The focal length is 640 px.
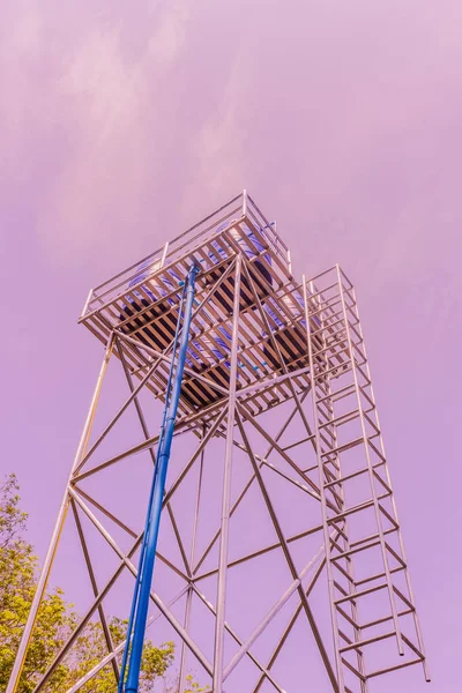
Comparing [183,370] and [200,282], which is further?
[200,282]

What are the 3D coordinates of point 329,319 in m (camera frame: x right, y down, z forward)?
(2.43, -0.67, 15.81)

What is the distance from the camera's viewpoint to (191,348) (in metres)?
14.6

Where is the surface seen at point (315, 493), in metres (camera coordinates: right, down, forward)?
(1.74, 3.02, 13.17)

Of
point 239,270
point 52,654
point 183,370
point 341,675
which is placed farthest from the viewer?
point 52,654

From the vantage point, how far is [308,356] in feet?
47.2

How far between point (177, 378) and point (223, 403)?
7.17 ft

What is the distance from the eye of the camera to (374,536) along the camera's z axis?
33.1ft

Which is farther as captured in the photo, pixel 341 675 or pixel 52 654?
pixel 52 654

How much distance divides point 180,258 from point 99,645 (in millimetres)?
12876

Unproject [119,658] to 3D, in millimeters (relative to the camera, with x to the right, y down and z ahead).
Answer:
(-3338, 9356, 19234)

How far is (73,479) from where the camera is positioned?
11.7 metres

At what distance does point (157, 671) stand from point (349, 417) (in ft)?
37.0

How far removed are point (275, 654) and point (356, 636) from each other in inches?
71.7

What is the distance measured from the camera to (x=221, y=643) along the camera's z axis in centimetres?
758

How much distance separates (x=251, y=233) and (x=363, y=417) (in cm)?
443

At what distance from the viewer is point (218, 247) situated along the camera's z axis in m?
13.6

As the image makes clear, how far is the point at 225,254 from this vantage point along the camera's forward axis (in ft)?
43.9

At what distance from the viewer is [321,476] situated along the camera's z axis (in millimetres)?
11250

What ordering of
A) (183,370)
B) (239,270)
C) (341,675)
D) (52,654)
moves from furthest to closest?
1. (52,654)
2. (239,270)
3. (183,370)
4. (341,675)

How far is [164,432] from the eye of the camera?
9.62 m

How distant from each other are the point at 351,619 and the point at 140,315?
759 centimetres

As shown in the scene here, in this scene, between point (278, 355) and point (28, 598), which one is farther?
point (28, 598)
